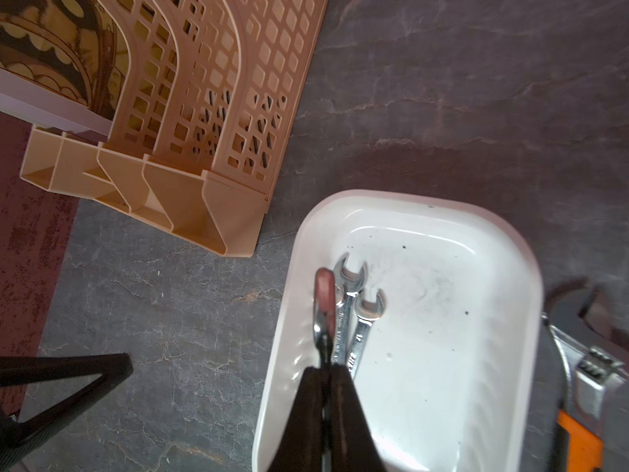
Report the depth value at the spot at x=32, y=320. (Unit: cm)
49.1
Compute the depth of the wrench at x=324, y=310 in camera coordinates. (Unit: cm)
9.4
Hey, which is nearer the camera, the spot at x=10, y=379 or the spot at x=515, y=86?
spot at x=10, y=379
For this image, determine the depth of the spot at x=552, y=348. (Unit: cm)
18.9
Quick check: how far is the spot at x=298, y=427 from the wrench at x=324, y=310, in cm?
3.4
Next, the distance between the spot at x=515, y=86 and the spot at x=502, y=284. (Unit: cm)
16.2
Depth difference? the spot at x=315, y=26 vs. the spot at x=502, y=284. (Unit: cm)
11.6
